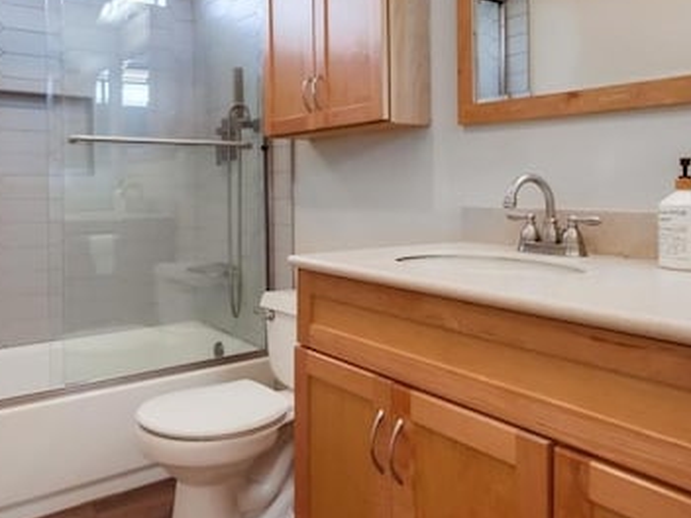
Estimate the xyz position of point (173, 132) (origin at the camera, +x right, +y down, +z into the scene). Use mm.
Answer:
(-752, -556, 2481)

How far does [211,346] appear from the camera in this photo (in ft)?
8.30

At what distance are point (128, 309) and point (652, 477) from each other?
6.82ft

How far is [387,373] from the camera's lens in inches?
46.9

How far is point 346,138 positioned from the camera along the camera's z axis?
205cm

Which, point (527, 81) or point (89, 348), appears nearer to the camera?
point (527, 81)

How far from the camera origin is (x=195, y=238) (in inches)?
102

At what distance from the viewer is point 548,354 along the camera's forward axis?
2.96 feet

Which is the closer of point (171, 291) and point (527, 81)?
point (527, 81)

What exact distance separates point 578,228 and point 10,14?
104 inches

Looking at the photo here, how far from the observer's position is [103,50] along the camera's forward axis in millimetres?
2294

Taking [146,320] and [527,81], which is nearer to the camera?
[527,81]

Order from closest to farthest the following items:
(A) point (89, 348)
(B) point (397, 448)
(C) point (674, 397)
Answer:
1. (C) point (674, 397)
2. (B) point (397, 448)
3. (A) point (89, 348)

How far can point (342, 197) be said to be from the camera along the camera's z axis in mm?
2117

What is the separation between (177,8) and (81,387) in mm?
1623

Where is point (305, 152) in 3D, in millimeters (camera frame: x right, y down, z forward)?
(-162, -427, 2281)

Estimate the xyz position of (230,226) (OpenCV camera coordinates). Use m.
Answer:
(-0.52, -0.15, 2.59)

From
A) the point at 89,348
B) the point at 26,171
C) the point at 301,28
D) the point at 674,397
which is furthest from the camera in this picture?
the point at 26,171

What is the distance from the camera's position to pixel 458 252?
1535mm

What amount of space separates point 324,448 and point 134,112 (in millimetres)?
1683

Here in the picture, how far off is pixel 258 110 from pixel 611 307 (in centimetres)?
196

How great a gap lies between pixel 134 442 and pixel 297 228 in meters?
1.00

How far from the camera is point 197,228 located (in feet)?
8.46
